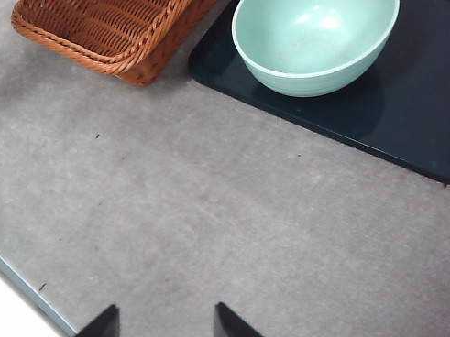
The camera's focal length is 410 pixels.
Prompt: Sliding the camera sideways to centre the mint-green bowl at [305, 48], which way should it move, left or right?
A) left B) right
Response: B

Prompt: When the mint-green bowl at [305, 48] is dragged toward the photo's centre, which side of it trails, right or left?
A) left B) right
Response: B

